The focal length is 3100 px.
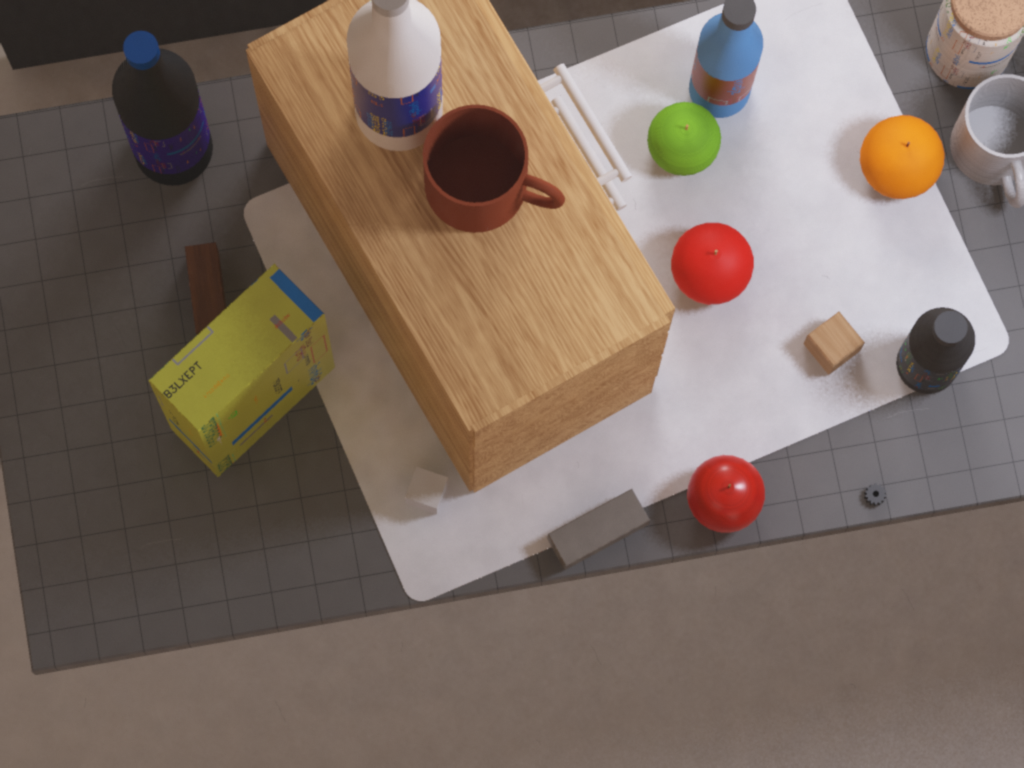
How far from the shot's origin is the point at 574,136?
283.2 cm

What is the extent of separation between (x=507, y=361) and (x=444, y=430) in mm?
201

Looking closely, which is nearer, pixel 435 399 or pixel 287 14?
pixel 435 399

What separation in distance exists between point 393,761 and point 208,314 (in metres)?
0.917

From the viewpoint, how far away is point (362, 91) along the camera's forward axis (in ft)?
8.379

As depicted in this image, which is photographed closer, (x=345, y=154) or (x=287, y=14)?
(x=345, y=154)

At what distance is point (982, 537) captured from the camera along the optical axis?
12.204 ft

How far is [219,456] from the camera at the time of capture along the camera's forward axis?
284.2 centimetres

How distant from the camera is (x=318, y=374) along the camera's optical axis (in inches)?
114.15

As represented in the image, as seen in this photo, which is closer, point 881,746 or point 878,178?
point 878,178

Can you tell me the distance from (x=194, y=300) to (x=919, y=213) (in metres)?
0.696

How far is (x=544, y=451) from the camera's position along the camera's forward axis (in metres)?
2.908

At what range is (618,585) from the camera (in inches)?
145.74

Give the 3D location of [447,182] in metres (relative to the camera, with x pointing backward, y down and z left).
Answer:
(-2.672, -0.174, 0.056)

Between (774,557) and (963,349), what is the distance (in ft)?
3.039

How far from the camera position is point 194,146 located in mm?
2888

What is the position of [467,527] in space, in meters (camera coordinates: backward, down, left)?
(-2.902, 0.134, 0.042)
